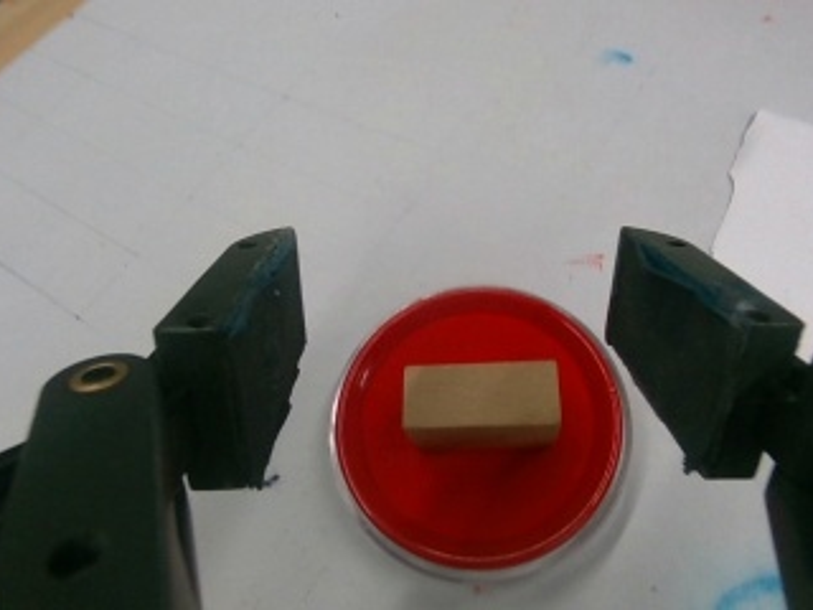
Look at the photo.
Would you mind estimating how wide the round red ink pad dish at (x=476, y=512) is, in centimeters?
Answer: roughly 7.7 cm
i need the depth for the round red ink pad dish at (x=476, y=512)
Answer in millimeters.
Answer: roughly 136 mm
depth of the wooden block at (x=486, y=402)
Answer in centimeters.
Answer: roughly 12.4 cm
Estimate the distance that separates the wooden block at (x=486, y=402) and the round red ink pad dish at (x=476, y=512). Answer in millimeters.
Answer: roughly 32 mm
